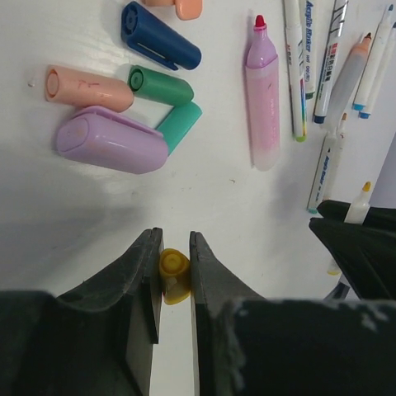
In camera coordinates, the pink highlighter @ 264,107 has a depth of 20.4 cm.
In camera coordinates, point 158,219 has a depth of 18.0 cm.
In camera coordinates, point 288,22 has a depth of 20.8 cm.
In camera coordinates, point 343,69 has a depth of 31.5 cm.
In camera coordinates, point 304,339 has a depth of 3.1 cm.
